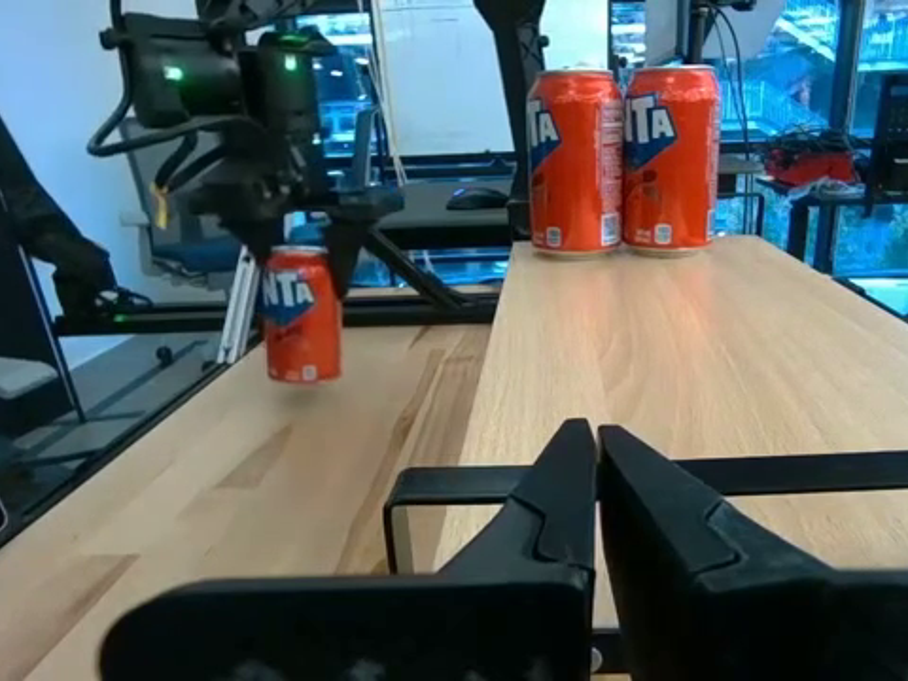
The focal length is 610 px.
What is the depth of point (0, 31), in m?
2.018
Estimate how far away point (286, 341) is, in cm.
52.8
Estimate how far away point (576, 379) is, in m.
0.239
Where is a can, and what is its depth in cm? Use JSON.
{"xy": [301, 316], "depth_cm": 52.3}
